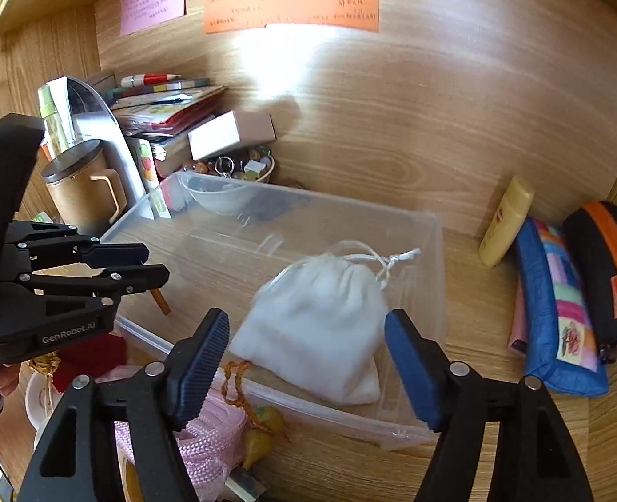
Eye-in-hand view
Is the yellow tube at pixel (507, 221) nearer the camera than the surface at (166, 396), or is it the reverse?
the surface at (166, 396)
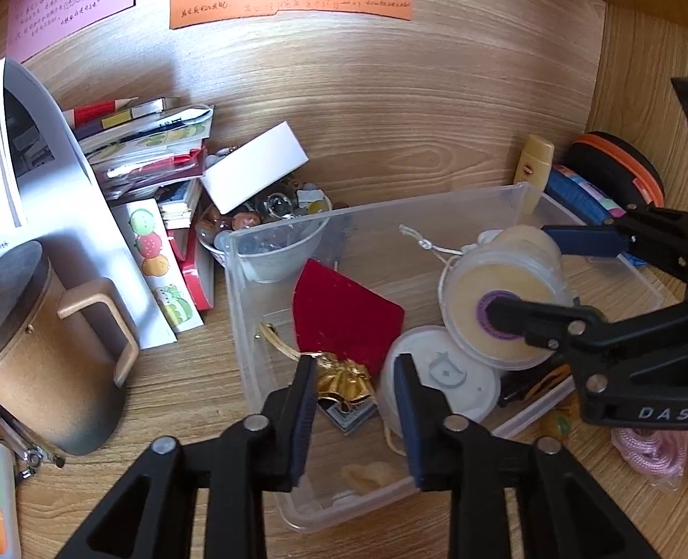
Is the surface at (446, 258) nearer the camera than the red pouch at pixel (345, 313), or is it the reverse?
the red pouch at pixel (345, 313)
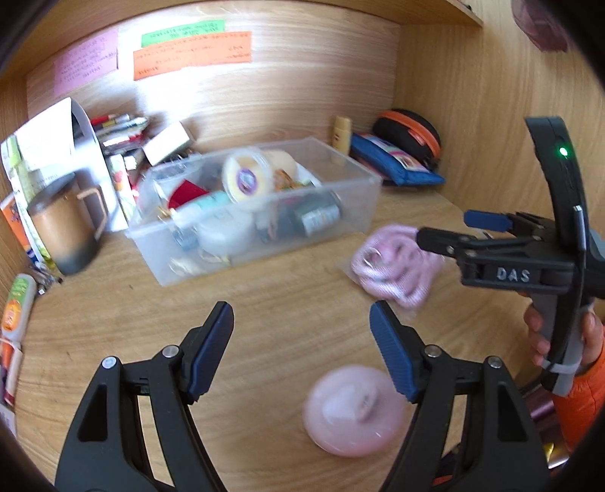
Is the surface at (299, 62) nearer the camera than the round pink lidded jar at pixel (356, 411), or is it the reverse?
the round pink lidded jar at pixel (356, 411)
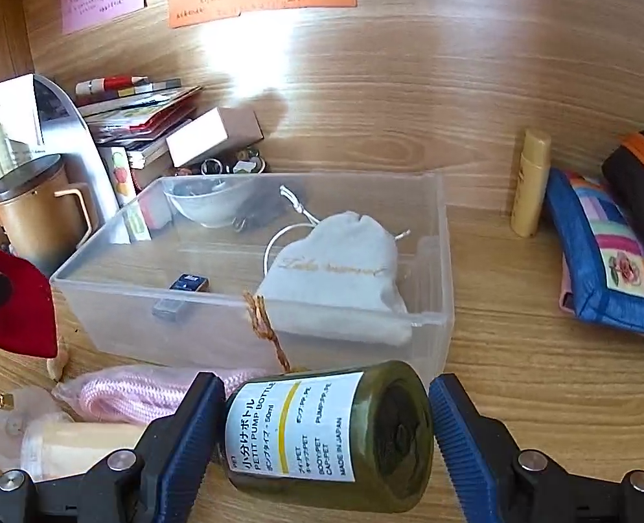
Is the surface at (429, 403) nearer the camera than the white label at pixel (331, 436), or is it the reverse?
the white label at pixel (331, 436)
